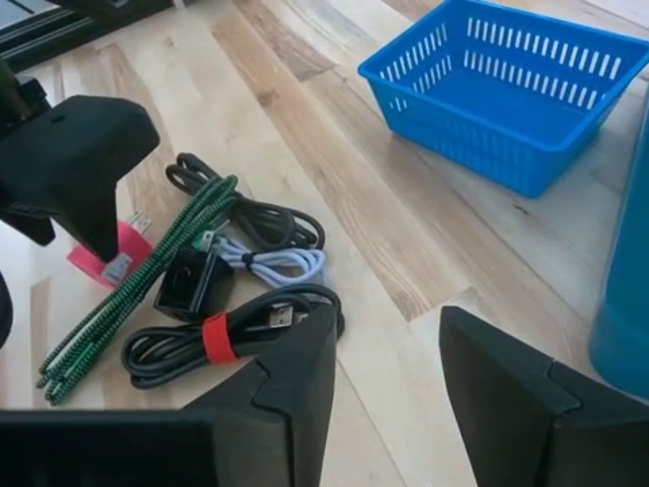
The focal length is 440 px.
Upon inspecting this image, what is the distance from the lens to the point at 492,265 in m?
0.26

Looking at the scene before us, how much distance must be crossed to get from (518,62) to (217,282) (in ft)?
0.89

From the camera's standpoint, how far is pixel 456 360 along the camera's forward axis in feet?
0.30

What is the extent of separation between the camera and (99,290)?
31.9 centimetres

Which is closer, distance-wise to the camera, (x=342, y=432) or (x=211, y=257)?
(x=342, y=432)

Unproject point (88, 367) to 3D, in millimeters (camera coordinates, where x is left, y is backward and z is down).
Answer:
(145, -274, 76)

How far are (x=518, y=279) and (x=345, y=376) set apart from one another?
114mm

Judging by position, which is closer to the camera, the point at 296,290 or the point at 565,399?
the point at 565,399

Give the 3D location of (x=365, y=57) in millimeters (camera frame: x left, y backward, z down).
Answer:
(-40, -416, -177)

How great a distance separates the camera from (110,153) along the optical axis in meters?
0.20

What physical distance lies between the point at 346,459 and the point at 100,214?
191 millimetres

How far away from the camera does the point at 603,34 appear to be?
0.27 meters

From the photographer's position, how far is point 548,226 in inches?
10.36

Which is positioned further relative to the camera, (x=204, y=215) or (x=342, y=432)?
(x=204, y=215)

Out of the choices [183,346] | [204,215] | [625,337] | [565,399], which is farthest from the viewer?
[204,215]

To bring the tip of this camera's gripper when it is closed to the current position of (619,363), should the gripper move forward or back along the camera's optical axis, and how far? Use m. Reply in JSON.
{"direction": "forward", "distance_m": 0.071}

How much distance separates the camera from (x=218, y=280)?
270 millimetres

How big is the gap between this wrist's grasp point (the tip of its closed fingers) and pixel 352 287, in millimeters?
163

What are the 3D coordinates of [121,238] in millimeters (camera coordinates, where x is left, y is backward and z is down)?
(135, -298, -3)

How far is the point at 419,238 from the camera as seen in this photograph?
0.28 metres

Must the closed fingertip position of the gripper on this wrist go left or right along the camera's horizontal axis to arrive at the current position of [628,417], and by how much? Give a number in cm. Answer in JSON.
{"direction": "right", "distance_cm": 2.3}

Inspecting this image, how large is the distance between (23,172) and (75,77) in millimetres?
413

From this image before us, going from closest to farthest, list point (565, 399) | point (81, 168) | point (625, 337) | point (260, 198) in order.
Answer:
point (565, 399)
point (625, 337)
point (81, 168)
point (260, 198)

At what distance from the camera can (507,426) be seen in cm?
6.9

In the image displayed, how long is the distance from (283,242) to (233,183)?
63 mm

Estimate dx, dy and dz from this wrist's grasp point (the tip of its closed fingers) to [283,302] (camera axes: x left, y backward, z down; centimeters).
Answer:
(4.0, -14.3, 1.4)

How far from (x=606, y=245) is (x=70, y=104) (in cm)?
29.4
